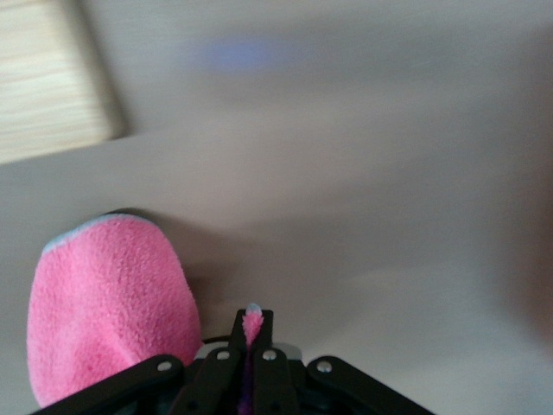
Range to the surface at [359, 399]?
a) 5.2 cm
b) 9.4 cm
b) 9.4 cm

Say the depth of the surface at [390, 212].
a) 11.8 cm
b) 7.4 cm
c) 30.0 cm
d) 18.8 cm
d) 18.8 cm

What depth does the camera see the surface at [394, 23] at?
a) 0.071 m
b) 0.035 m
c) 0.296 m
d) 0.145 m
d) 0.145 m

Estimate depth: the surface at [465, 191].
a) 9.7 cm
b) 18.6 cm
b) 18.6 cm

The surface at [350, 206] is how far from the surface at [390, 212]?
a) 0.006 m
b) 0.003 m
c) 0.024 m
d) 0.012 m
c) 0.024 m

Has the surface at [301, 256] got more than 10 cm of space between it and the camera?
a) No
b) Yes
b) Yes

